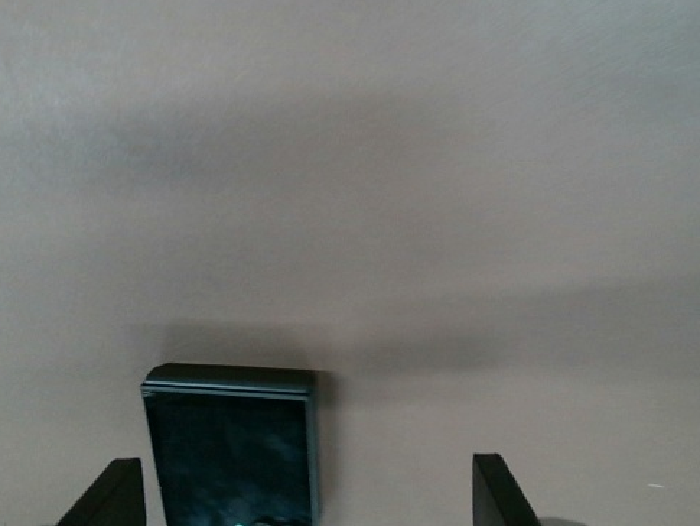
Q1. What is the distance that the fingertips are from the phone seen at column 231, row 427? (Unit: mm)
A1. 73 millimetres.

